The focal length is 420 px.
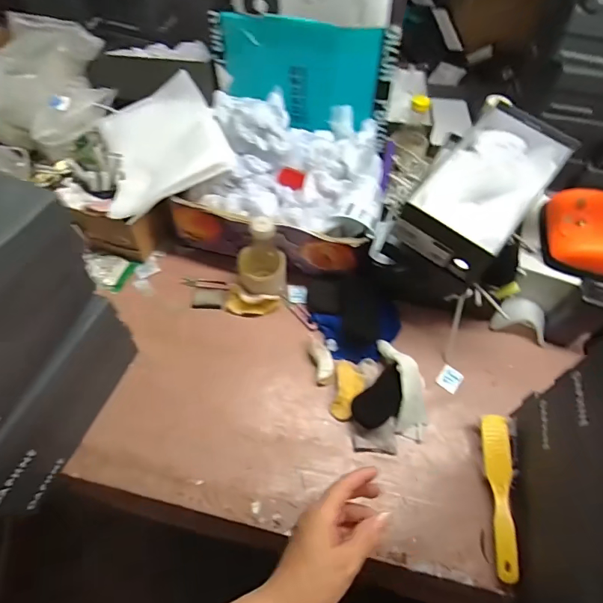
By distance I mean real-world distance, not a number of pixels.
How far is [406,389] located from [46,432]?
0.533m

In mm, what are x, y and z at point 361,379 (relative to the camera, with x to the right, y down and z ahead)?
(104, 134, 730)

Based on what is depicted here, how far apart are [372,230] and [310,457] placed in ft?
1.286

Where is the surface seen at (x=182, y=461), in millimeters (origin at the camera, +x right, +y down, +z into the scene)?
(-187, 252, 666)

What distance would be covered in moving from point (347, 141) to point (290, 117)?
0.143 m

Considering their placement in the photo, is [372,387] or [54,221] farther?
[372,387]

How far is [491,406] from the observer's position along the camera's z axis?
0.742 metres

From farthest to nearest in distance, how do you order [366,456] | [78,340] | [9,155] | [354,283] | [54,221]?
1. [9,155]
2. [354,283]
3. [366,456]
4. [78,340]
5. [54,221]

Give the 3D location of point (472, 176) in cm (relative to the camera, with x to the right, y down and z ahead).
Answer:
(28.7, -21.0, 71.3)

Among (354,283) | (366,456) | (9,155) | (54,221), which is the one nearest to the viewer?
(54,221)

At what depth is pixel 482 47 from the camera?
225.2cm

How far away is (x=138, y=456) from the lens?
0.663 m

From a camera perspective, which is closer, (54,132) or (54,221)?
(54,221)

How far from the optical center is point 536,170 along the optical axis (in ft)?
2.268

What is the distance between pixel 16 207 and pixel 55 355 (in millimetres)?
204

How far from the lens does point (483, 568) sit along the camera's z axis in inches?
23.42

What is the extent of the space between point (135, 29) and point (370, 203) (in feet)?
2.648

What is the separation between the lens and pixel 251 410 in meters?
0.724

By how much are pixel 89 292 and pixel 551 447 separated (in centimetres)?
66.9

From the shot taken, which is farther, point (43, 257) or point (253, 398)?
point (253, 398)

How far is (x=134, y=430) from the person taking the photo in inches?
27.07

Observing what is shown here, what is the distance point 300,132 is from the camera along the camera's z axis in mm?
866

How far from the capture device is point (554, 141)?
2.259 ft
